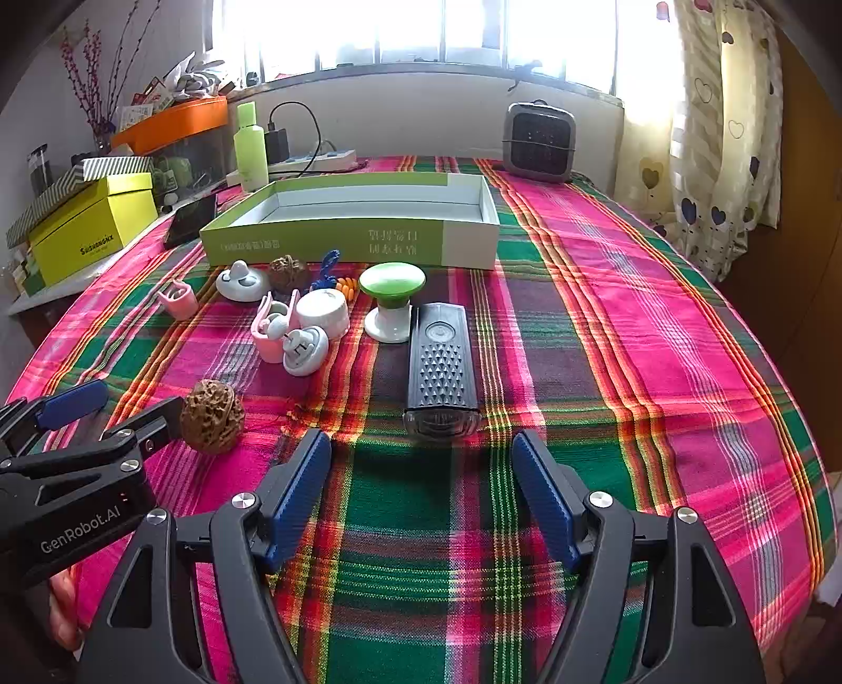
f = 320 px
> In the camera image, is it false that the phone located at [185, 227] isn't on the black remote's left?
yes
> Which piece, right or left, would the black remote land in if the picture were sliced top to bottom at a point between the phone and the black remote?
right
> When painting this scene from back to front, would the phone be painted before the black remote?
yes
